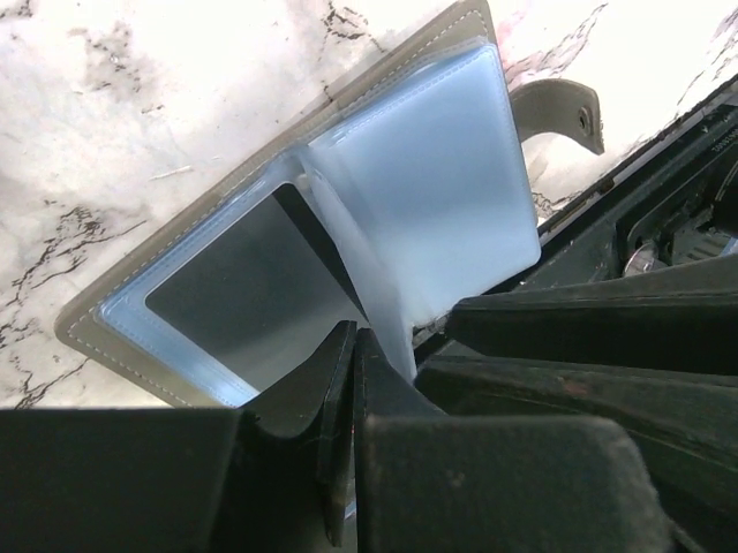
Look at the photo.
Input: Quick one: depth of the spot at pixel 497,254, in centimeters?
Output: 17.6 centimeters
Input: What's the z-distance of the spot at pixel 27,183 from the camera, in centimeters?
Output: 10.7 centimeters
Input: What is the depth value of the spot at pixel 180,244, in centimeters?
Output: 12.8 centimeters
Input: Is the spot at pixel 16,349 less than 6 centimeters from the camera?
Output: No
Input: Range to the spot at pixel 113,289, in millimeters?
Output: 126 millimeters
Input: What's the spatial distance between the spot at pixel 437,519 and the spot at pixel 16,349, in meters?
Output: 0.139 meters
